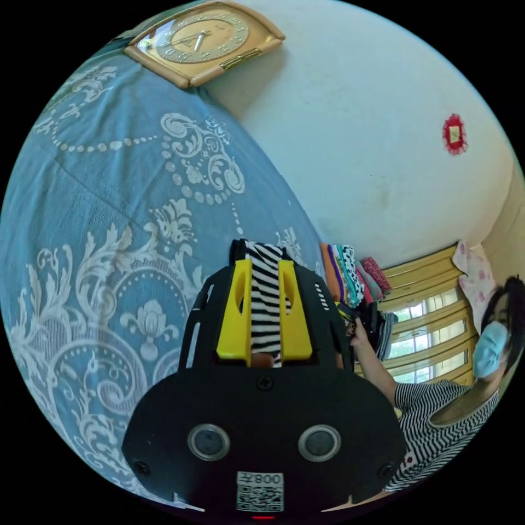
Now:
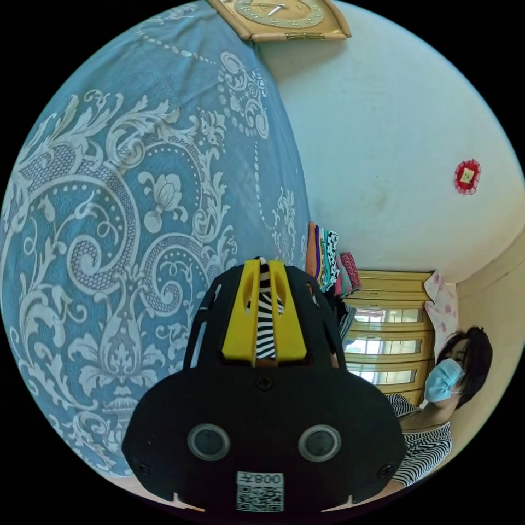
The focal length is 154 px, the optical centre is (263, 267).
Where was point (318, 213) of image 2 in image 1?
[326, 230]
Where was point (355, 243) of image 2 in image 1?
[372, 247]
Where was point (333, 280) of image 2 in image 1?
[360, 296]
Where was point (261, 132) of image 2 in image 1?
[236, 188]
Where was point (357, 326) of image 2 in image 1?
[400, 327]
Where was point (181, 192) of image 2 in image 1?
[164, 313]
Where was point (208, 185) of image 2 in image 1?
[189, 288]
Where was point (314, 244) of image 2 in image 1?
[331, 265]
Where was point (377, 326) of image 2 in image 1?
[420, 320]
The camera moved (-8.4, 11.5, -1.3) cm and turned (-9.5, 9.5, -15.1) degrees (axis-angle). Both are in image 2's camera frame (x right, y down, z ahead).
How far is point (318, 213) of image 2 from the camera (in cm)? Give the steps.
Match in image 1: (326, 230)
Lens distortion: small
Corrected for the turn = (326, 230) rotated by (9.5, -9.5, 15.1) degrees = (311, 220)
Parallax in x = 311 - 318 = -7 px, too small to triangulate
Depth ≈ 165.7 cm
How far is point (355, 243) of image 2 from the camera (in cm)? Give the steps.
Match in image 1: (372, 247)
Lens distortion: too large to triangulate
Depth ≈ 206.6 cm
